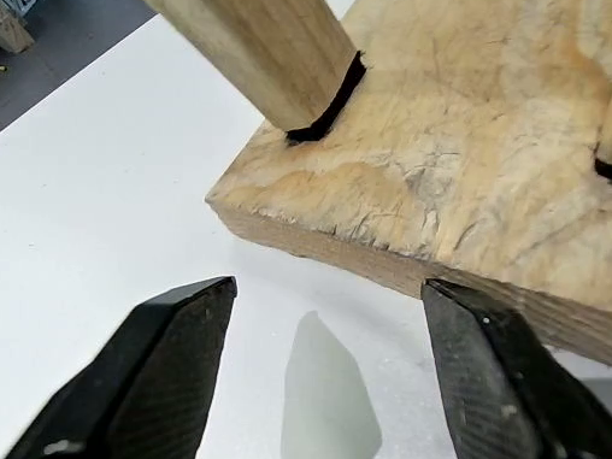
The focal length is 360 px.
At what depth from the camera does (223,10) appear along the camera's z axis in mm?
113

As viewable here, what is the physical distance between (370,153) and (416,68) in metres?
0.04

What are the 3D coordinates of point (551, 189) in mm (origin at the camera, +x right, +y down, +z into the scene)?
(61, -10, 88)

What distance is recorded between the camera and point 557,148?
0.10 metres

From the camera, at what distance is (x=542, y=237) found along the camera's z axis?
8.2 centimetres

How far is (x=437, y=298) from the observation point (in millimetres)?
79

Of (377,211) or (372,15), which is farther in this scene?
(372,15)

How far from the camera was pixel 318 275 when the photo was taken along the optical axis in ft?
0.42

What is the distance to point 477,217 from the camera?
92mm

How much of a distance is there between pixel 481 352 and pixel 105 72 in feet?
1.27

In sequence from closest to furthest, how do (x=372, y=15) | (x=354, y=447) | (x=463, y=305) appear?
1. (x=463, y=305)
2. (x=354, y=447)
3. (x=372, y=15)

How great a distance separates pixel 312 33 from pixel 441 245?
0.09m

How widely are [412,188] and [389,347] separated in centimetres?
4.8

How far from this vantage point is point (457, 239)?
0.297ft

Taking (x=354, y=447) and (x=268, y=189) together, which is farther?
(x=268, y=189)

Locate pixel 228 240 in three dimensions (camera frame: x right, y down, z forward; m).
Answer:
(-0.033, 0.005, 0.161)

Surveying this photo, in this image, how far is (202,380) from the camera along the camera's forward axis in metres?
0.08

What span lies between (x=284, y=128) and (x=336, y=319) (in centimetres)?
7.6

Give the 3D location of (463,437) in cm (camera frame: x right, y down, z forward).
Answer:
(3.1, 4.1, 6.5)

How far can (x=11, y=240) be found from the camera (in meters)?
0.23

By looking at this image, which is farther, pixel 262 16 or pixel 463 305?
pixel 262 16

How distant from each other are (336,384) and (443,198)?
0.205ft

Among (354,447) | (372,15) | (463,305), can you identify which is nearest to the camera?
(463,305)
